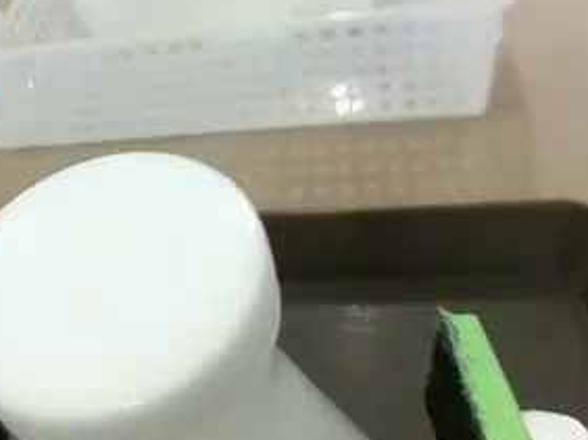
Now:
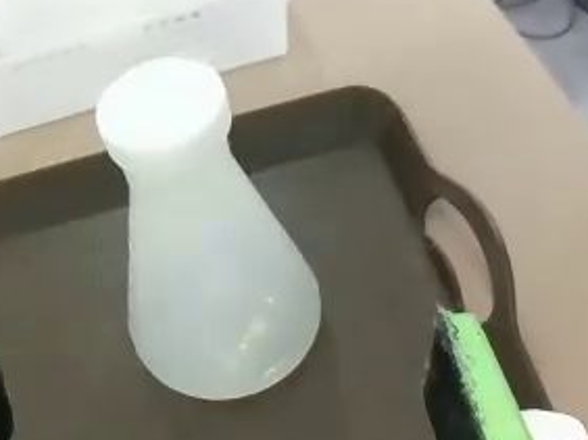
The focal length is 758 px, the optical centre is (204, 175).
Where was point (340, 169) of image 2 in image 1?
[521, 335]
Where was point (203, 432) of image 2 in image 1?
out of view
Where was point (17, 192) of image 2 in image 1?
hidden
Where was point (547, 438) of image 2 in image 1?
on the gripper
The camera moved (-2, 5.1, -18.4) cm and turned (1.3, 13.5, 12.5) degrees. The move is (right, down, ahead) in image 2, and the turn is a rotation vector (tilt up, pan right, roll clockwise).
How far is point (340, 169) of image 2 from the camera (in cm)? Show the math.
Same point in image 1: (521, 335)
Lens distortion: too large to triangulate
Estimated depth ≈ 47.5 cm
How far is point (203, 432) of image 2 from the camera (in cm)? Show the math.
Same point in image 1: out of view, so can't triangulate
Estimated depth ≈ 37.8 cm
